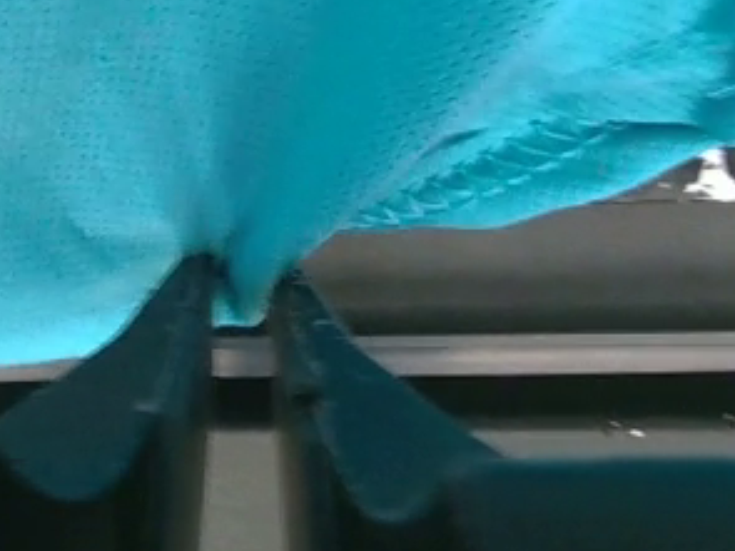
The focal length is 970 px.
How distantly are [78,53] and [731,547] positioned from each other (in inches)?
3.76

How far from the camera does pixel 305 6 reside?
0.11 m

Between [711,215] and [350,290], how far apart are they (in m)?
0.05

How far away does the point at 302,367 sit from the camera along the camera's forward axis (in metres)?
0.10

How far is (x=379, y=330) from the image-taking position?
0.516 feet

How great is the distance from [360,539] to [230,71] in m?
0.08

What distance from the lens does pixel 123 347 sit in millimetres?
106

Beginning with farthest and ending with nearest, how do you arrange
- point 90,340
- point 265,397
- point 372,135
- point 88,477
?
1. point 265,397
2. point 90,340
3. point 372,135
4. point 88,477

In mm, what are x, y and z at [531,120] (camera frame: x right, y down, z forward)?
(20, -19, 120)

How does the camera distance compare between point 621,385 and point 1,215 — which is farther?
point 621,385

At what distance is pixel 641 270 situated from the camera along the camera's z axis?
5.76 inches

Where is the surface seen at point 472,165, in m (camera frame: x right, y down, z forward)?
(0.013, -0.014, 0.125)

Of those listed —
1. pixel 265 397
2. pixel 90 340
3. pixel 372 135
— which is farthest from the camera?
pixel 265 397

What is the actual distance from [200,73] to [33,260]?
37 millimetres

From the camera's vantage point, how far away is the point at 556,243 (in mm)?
143

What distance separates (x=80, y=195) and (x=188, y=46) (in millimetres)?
26

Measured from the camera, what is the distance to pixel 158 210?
0.414ft

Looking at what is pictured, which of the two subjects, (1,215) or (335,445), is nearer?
(335,445)

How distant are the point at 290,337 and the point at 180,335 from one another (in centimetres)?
1.3

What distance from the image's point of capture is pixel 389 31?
10.4 cm

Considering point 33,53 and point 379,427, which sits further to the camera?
point 33,53

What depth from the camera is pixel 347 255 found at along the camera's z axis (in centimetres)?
14.5

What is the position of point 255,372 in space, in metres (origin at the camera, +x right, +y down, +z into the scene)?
(-0.019, 0.016, 0.160)
